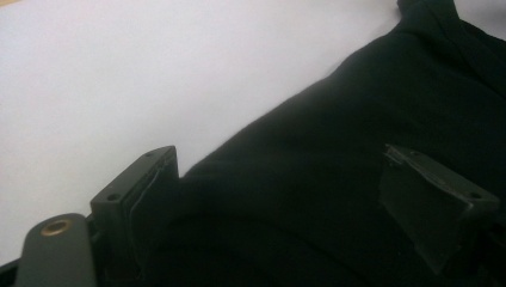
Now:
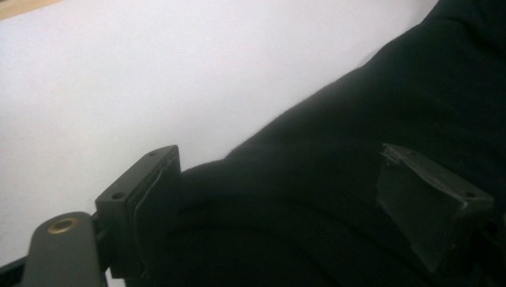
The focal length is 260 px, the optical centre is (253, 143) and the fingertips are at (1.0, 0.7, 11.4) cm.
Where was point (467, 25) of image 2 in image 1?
[424, 39]
